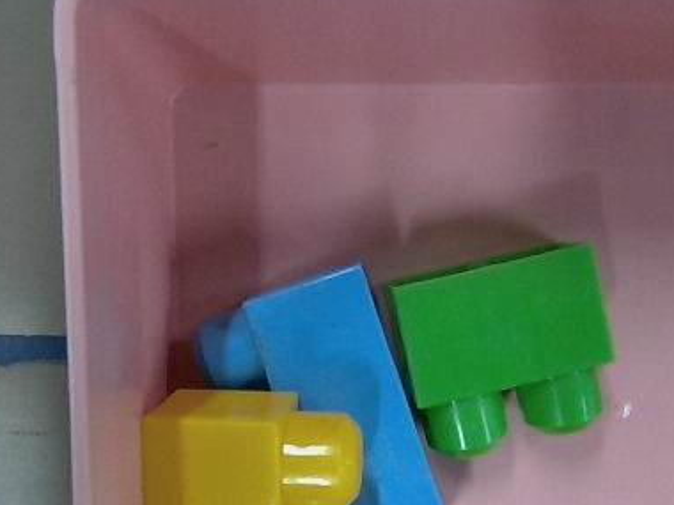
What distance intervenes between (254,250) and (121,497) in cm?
10.1

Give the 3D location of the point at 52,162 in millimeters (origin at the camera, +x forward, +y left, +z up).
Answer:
(277, 95, 30)

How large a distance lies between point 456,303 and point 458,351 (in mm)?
15

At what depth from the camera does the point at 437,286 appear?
25.0cm

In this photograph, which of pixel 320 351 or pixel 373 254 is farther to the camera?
pixel 373 254

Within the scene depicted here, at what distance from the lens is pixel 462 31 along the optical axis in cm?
22.2

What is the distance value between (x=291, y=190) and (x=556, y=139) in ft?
0.306

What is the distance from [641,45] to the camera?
0.781 feet

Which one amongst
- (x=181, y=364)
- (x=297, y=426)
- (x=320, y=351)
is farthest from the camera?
(x=181, y=364)

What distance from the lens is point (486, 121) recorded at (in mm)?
283

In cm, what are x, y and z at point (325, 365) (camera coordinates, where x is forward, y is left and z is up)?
(24.9, 0.3, -3.5)

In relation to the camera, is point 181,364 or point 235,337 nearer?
point 235,337

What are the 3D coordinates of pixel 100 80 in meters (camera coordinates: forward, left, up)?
(0.189, 0.054, 0.039)

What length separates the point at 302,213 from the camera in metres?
0.280

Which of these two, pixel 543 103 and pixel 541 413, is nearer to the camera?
pixel 541 413

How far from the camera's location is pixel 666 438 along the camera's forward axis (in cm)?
29.3

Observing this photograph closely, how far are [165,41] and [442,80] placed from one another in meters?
0.097

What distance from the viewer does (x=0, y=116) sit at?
275 millimetres

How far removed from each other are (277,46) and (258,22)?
0.023 meters

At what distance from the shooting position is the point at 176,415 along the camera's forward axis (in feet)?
0.729

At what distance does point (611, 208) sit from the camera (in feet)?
0.943

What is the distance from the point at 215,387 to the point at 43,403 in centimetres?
6.5

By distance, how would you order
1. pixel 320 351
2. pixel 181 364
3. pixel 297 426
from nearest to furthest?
1. pixel 297 426
2. pixel 320 351
3. pixel 181 364
